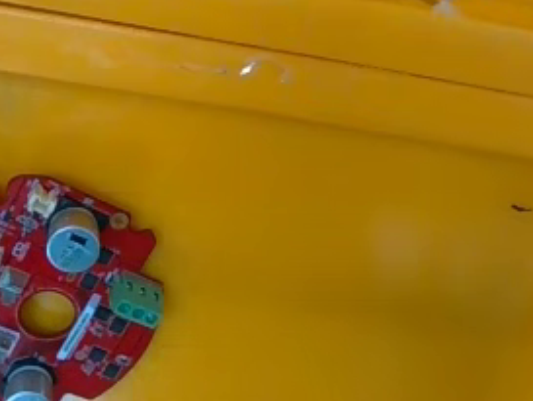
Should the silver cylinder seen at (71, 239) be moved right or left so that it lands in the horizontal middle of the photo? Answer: right
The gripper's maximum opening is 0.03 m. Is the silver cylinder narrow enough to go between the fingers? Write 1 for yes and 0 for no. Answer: 1
